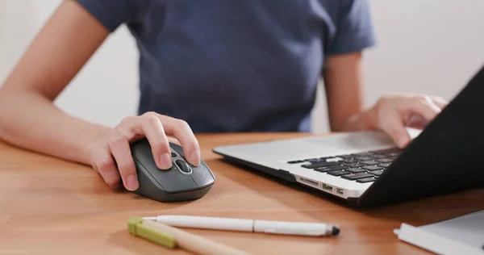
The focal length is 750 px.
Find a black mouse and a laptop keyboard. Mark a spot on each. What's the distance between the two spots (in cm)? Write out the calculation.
Black mouse: at (171, 177), depth: about 65.2 cm
Laptop keyboard: at (353, 165), depth: about 71.2 cm
Gap across the image: about 16.7 cm
Depth gap = 71.2 - 65.2 = 6.0 cm
Straight-line distance = sqrt(gap across the image^2 + depth gap^2) = sqrt(16.7^2 + 6.0^2) = 17.7 cm
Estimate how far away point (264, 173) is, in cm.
75.1
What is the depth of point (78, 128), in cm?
81.0
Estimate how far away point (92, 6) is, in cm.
96.5
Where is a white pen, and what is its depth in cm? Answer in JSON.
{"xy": [249, 224], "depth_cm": 58.3}
